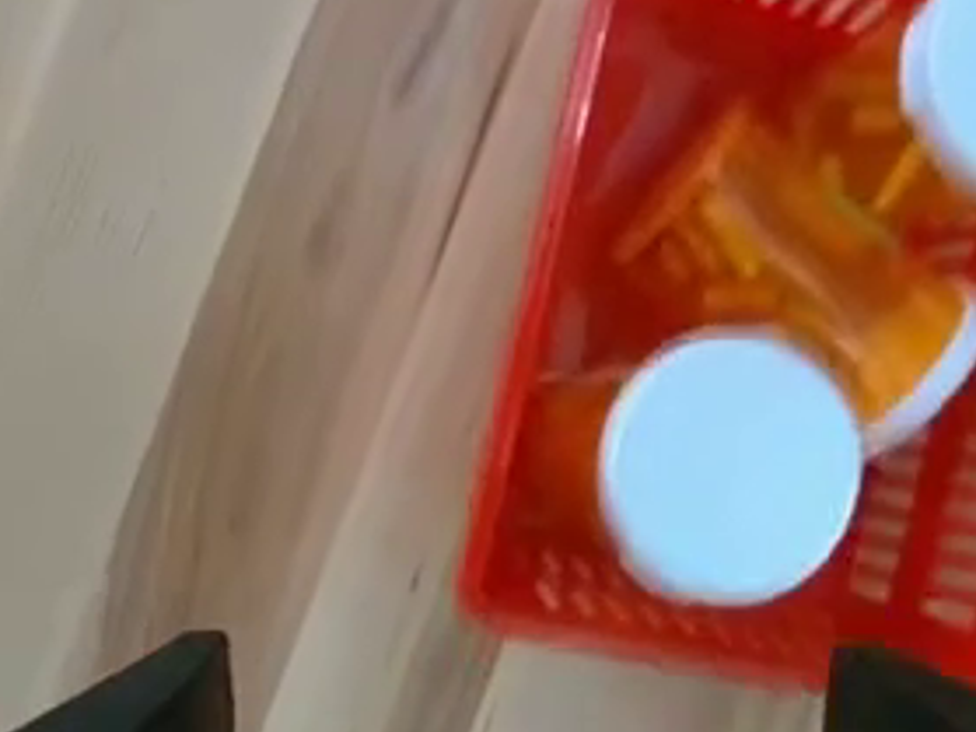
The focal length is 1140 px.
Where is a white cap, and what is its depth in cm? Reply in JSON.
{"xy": [729, 439], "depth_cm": 19.0}
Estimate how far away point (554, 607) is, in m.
0.209
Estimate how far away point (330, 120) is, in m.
0.239
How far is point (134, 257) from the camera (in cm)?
23.5
